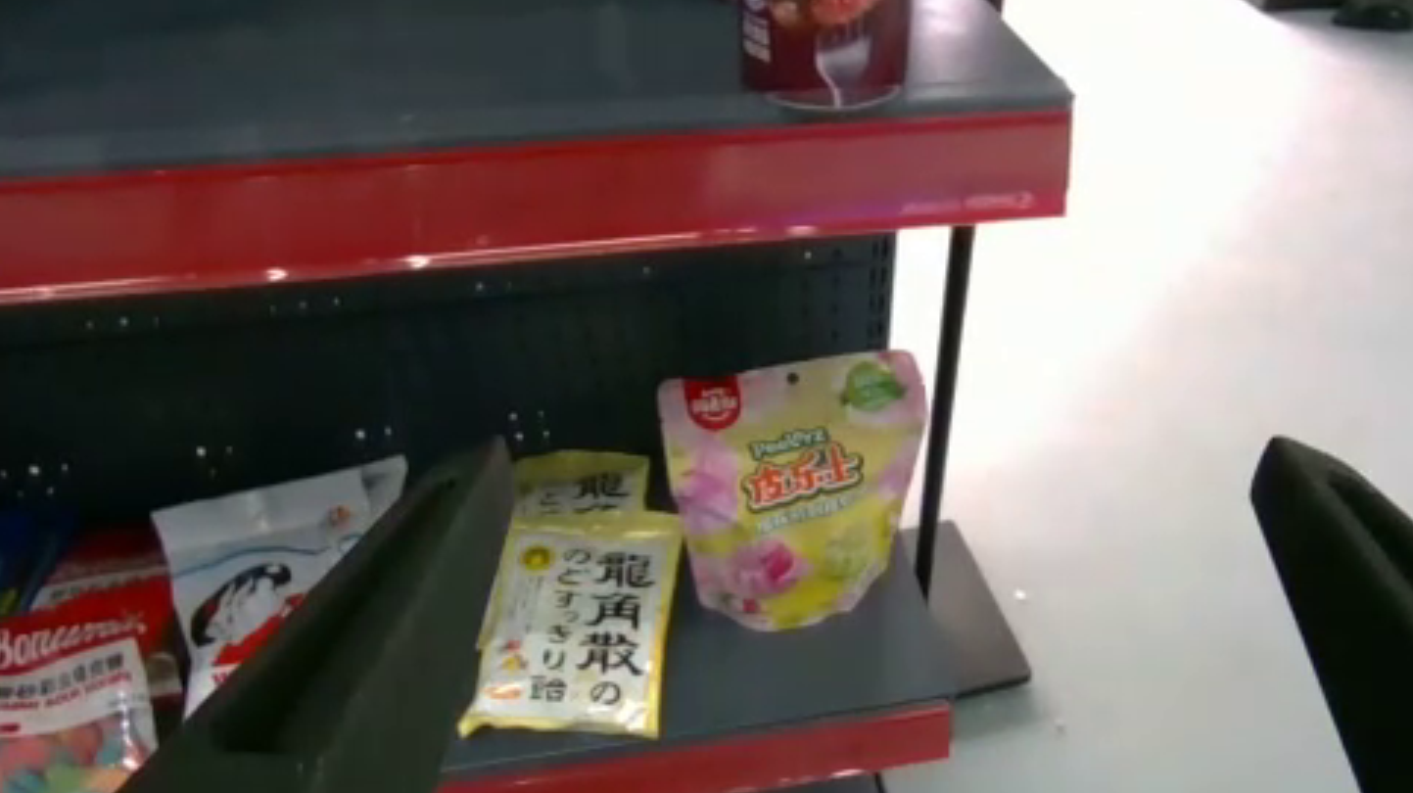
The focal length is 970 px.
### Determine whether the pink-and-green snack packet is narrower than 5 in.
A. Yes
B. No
B

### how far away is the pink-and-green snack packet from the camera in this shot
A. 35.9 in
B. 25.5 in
B

